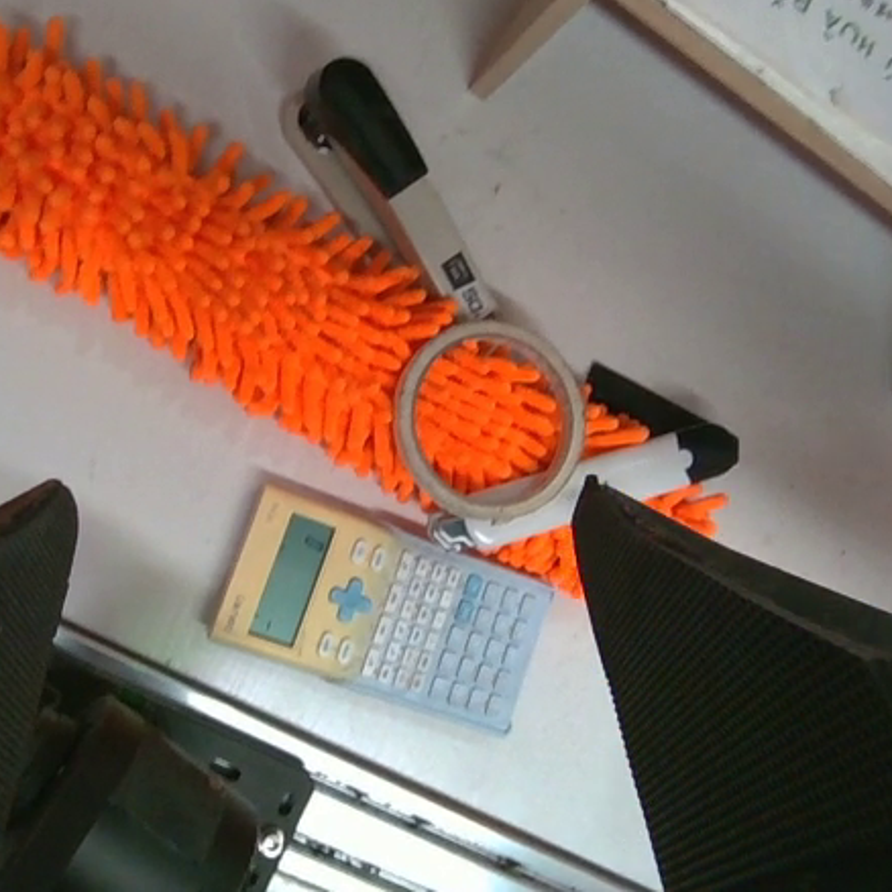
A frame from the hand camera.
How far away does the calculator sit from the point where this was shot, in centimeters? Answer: About 38.1 cm.
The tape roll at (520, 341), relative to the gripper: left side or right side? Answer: Right.
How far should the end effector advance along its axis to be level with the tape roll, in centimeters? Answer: About 18.1 cm.
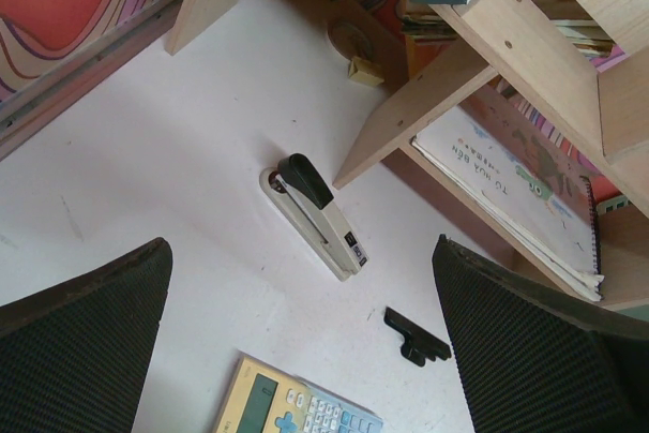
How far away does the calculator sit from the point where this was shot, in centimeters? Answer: About 36.5 cm.
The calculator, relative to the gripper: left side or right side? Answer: Left.
